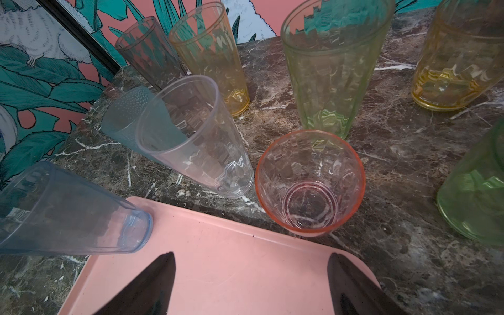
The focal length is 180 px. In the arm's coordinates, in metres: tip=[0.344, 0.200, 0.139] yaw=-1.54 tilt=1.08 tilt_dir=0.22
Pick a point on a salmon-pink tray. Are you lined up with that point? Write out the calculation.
Salmon-pink tray: at (247, 269)
Spot straight below the gripper: (285, 274)
Gap right in the image ~ -0.044 m
Gap up in the image ~ 0.006 m
Image right, in the arm's axes = (cos(yaw), sin(yaw)) = (cos(-1.54), sin(-1.54)) = (0.031, -1.000)
Image up, in the arm's axes = (-sin(yaw), cos(yaw)) = (1.000, 0.031)
Move = gap right * image right + gap up * image up = -0.044 * (0.031, -1.000) + 0.006 * (1.000, 0.031) = (0.005, 0.044) m
New position = tip + move = (0.344, 0.200) + (0.005, 0.044) = (0.349, 0.244) m
Length of the move = sqrt(0.005**2 + 0.044**2) = 0.044 m
Lined up (within 0.02 m)? 0.044 >= 0.02, so no
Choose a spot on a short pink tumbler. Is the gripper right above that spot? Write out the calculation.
Short pink tumbler: at (308, 196)
Spot straight below the gripper: (285, 274)
Gap right in the image ~ 0.038 m
Gap up in the image ~ 0.078 m
Image right, in the arm's axes = (cos(yaw), sin(yaw)) = (cos(-1.54), sin(-1.54)) = (0.031, -1.000)
Image up, in the arm's axes = (-sin(yaw), cos(yaw)) = (1.000, 0.031)
Move = gap right * image right + gap up * image up = 0.038 * (0.031, -1.000) + 0.078 * (1.000, 0.031) = (0.079, -0.036) m
New position = tip + move = (0.344, 0.200) + (0.079, -0.036) = (0.423, 0.164) m
Length of the move = sqrt(0.079**2 + (-0.036)**2) = 0.087 m
Lined up (within 0.02 m)? 0.087 >= 0.02, so no
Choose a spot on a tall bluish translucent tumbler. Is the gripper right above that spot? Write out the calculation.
Tall bluish translucent tumbler: at (62, 215)
Spot straight below the gripper: (285, 274)
Gap right in the image ~ -0.188 m
Gap up in the image ~ 0.045 m
Image right, in the arm's axes = (cos(yaw), sin(yaw)) = (cos(-1.54), sin(-1.54)) = (0.031, -1.000)
Image up, in the arm's axes = (-sin(yaw), cos(yaw)) = (1.000, 0.031)
Move = gap right * image right + gap up * image up = -0.188 * (0.031, -1.000) + 0.045 * (1.000, 0.031) = (0.039, 0.189) m
New position = tip + move = (0.344, 0.200) + (0.039, 0.189) = (0.383, 0.389) m
Length of the move = sqrt(0.039**2 + 0.189**2) = 0.193 m
Lined up (within 0.02 m)? 0.193 >= 0.02, so no
